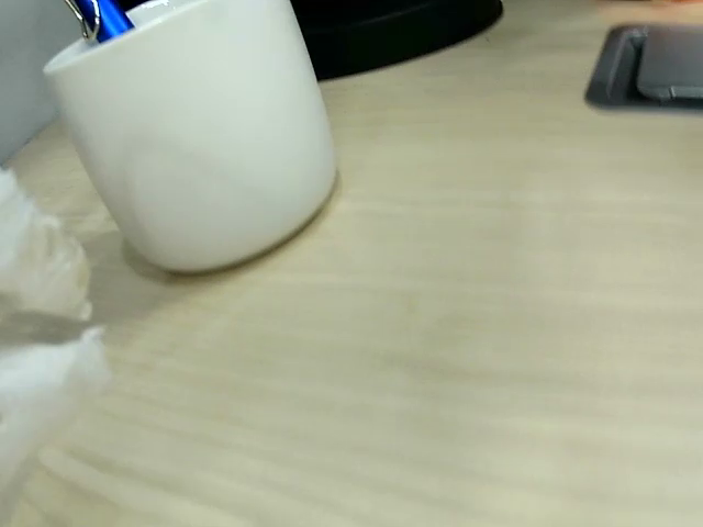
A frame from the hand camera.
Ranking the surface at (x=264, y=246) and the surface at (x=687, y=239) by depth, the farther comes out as the surface at (x=264, y=246).
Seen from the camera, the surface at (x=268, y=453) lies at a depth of 7.7 cm.
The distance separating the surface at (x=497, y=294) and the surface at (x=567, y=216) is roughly 2.0 cm.
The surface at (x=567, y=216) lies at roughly 9.8 cm from the camera.
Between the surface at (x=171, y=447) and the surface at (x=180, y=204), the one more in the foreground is the surface at (x=171, y=447).
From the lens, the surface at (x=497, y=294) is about 8.8 cm away.
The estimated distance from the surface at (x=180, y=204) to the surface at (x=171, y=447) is 4.1 cm.
